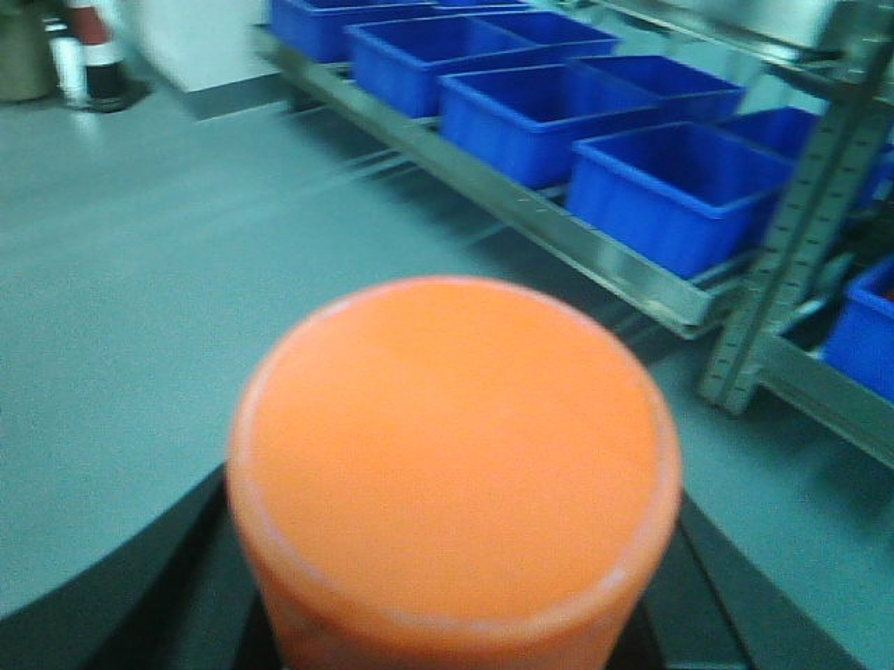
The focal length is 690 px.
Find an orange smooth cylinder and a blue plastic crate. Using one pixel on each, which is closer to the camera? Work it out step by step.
Orange smooth cylinder: pixel (454, 464), depth ≈ 8.0 cm
Blue plastic crate: pixel (520, 119), depth ≈ 147.7 cm
Compare the depths: 8.0 < 147.7
Closer to the camera: orange smooth cylinder
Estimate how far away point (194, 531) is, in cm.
9.4
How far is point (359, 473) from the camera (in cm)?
7.9
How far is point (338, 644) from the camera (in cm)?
7.1
